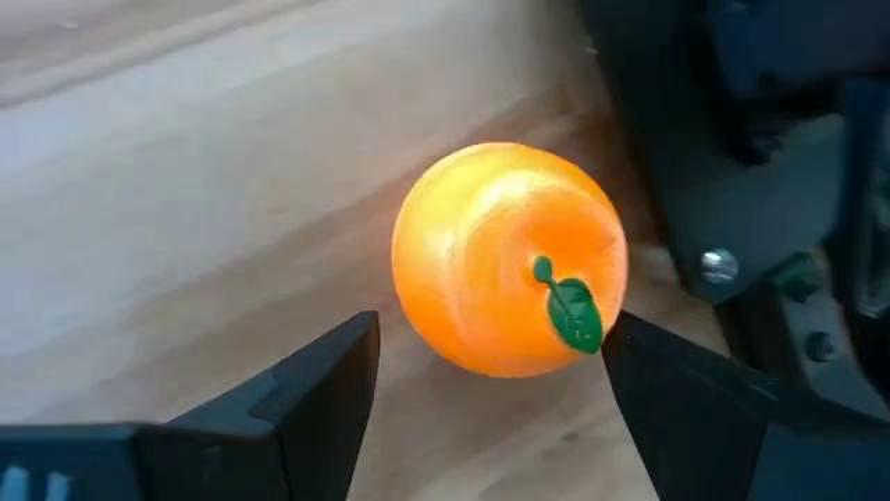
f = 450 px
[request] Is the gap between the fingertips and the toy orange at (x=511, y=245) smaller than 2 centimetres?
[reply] No
